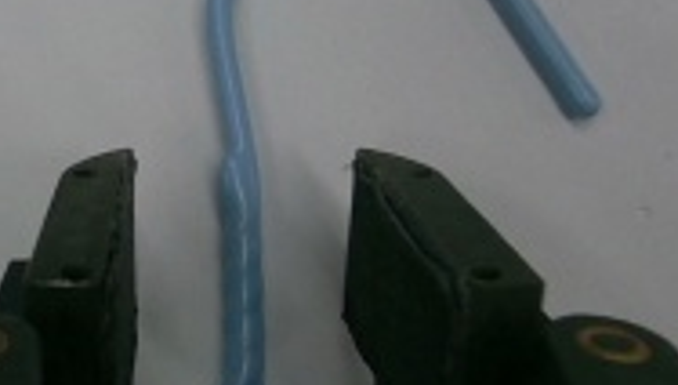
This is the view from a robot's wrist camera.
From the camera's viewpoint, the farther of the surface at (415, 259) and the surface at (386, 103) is the surface at (386, 103).
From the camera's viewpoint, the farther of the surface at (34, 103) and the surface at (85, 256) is the surface at (34, 103).
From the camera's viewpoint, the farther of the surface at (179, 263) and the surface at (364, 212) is the surface at (179, 263).
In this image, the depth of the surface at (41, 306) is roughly 7 cm.
